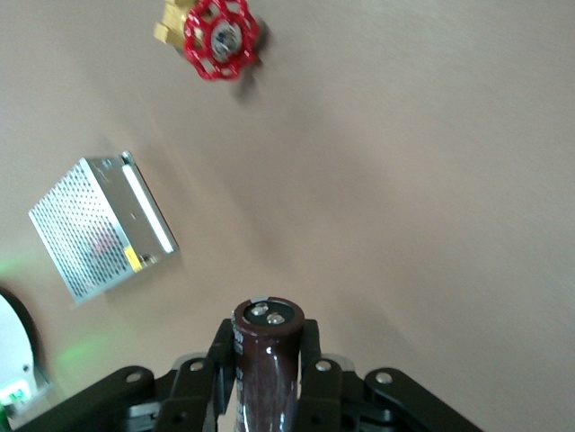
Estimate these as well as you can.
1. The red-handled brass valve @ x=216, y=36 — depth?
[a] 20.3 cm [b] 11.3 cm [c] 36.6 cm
[a]
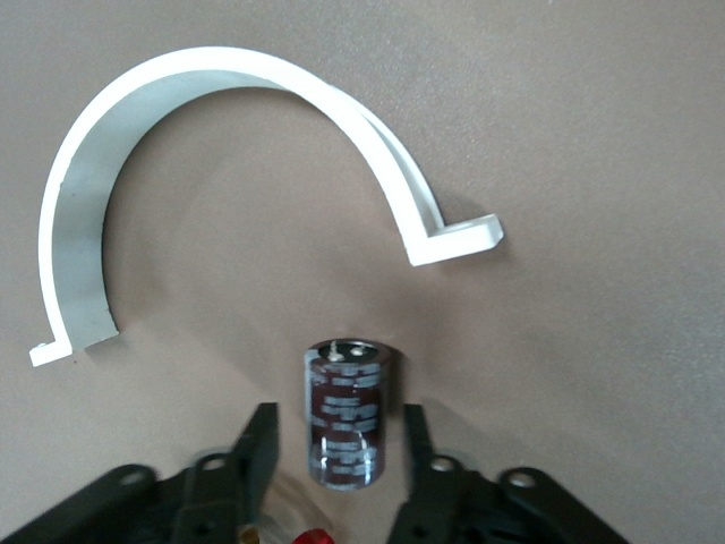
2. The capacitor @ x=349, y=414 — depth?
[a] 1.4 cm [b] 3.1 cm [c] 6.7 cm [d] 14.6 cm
[d]
